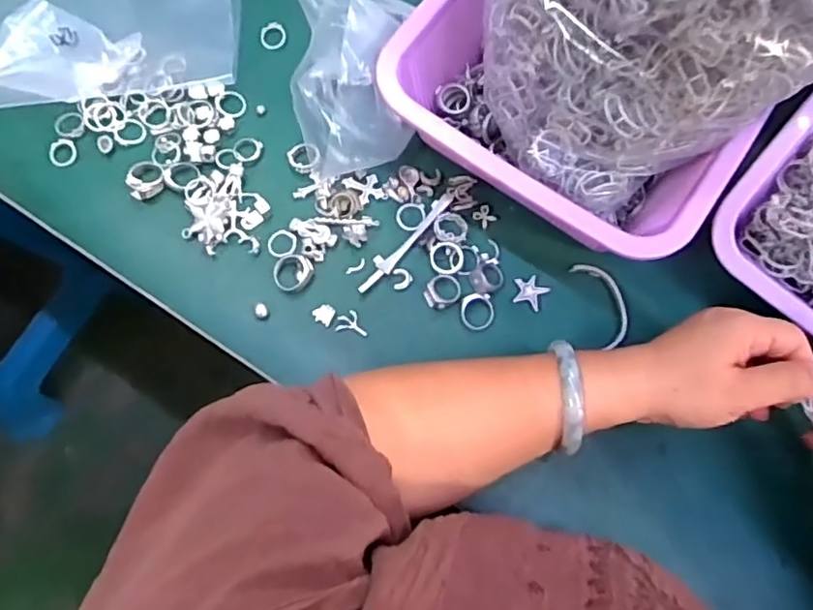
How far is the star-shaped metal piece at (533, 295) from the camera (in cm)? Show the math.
Edges: (514, 279), (546, 294)
True size ≈ 2.5 cm
Size in the image = √((546 - 514)² + (294 - 279)²) = 35 px
Focal length ≈ 600 px
Depth = focal length · true size / size in the image = 600 · 2.5 / 35 = 42.9 cm
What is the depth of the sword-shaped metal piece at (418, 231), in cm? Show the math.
Edges: (453, 193), (360, 293)
True size ≈ 9.8 cm
Size in the image = √((453 - 360)² + (293 - 193)²) = 137 px
Depth = focal length · true size / size in the image = 600 · 9.8 / 137 = 42.9 cm
